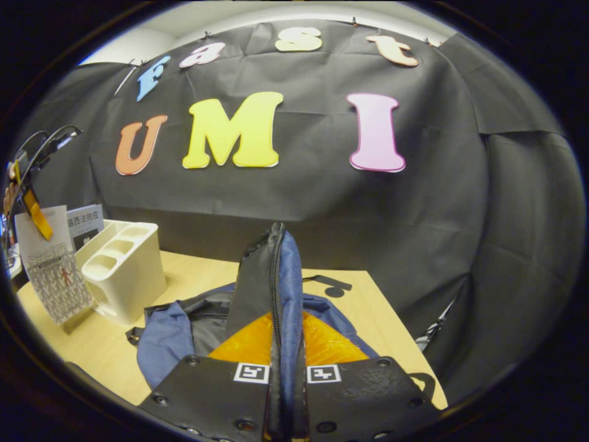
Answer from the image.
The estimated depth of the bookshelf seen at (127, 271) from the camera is 28 cm.
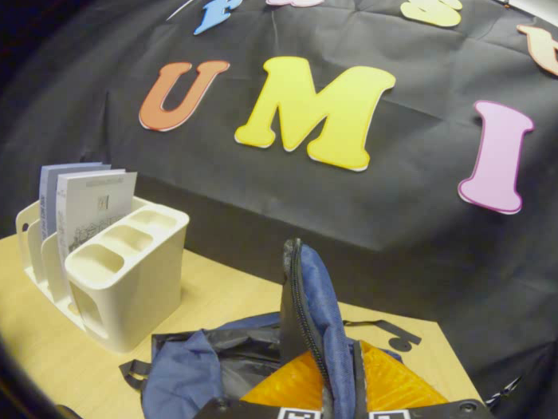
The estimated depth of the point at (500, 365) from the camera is 42 cm.
